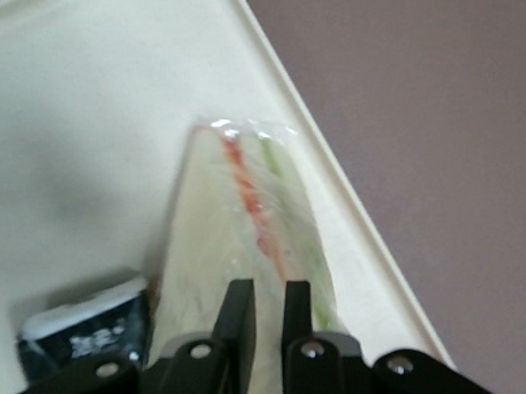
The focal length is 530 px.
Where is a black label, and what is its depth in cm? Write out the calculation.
Pixel: (83, 340)
Opposite edges: (16, 342), (149, 319)
Apparent span = √((149 − 16)² + (342 − 319)²) = 135 px
Physical span ≈ 5.4 cm
Distance = focal length × physical span ÷ apparent span = 530 × 5.4 ÷ 135 = 21.2 cm
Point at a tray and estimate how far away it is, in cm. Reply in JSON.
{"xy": [15, 127], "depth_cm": 24.8}
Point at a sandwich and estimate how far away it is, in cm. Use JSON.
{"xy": [246, 208], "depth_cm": 20.4}
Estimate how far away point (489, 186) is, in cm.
31.0
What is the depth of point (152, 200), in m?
0.26
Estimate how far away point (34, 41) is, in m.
0.25
